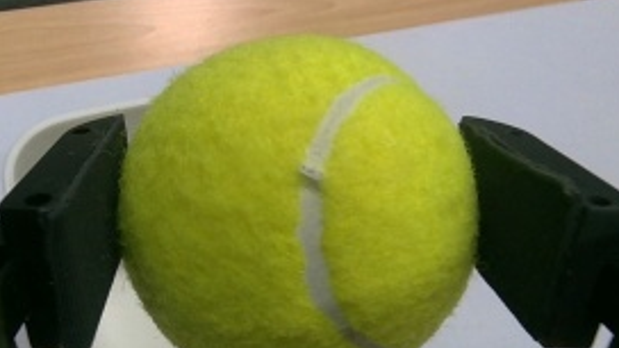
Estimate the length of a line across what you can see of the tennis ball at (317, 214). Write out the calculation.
Actual size ≈ 6.6 cm
Edge pixels: (119, 214), (474, 214)
Size in pixels = 474 − 119 = 355 px
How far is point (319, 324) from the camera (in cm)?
8.0
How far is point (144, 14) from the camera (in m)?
0.367
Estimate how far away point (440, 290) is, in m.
0.085
